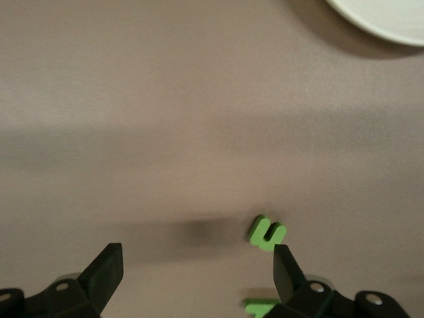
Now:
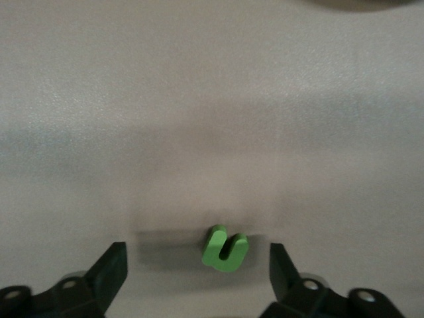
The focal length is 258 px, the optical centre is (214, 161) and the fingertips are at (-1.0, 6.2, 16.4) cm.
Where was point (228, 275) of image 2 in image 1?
[269, 253]
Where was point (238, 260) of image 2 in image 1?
[277, 241]
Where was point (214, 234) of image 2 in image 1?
[261, 221]
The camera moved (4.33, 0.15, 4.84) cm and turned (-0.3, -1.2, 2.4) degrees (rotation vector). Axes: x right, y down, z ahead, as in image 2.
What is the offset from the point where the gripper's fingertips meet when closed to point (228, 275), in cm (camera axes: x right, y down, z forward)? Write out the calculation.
Same point in image 1: (269, 253)
Lens distortion: small
Without the rotation = (269, 253) rotated by (0.3, 1.2, -2.4) degrees = (278, 249)
Shift in x = 278 − 228 = 50 px
Pixels from centre = 278 − 214 = 64 px
Depth = (focal length × move right − pixels from centre × move ahead) ÷ shift = (258 × 4.33 − 64 × 4.84) ÷ 50 = (1117.14 − 309.76) ÷ 50 = 807.38 ÷ 50 = 16.1 cm
Right of the camera = (x − centre x) × depth ÷ focal length = (228 − 214) × 16.1 ÷ 258 = 0.9 cm
Down from the camera = (y − centre y) × depth ÷ focal length = (275 − 161) × 16.1 ÷ 258 = 7.1 cm
Offset = (right, down, depth) − fingertips = (0.9, 7.1, 16.1) − (-1.0, 6.2, 16.4) = (1.9, 0.9, -0.3) cm
Between the fingers? yes
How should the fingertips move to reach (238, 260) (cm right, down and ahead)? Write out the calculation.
Same point in image 1: (277, 241)
Lens distortion: small
Without the rotation = (277, 241) rotated by (0.3, 1.2, -2.4) degrees = (286, 237)
Shift in x = 286 − 238 = 48 px
Pixels from centre = 286 − 214 = 72 px
Depth = (focal length × move right − pixels from centre × move ahead) ÷ shift = (258 × 4.33 − 72 × 4.84) ÷ 48 = (1117.14 − 348.48) ÷ 48 = 768.66 ÷ 48 = 16.0 cm
Right of the camera = (x − centre x) × depth ÷ focal length = (238 − 214) × 16.0 ÷ 258 = 1.5 cm
Down from the camera = (y − centre y) × depth ÷ focal length = (260 − 161) × 16.0 ÷ 258 = 6.1 cm
Offset = (right, down, depth) − fingertips = (1.5, 6.1, 16.0) − (-1.0, 6.2, 16.4) = (2.5, -0.1, -0.4) cm
Between the fingers? maybe
